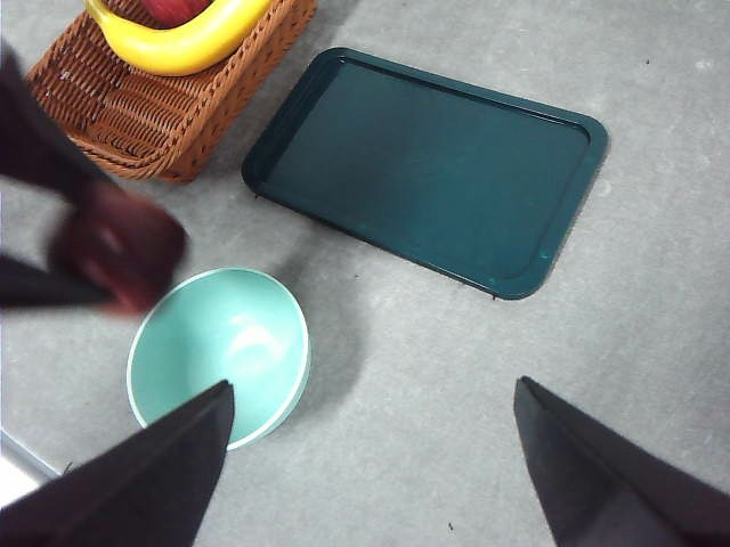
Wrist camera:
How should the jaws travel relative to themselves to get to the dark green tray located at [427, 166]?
43 millimeters to the right, 1 millimeter up, 312 millimeters forward
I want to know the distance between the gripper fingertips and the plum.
148 millimeters
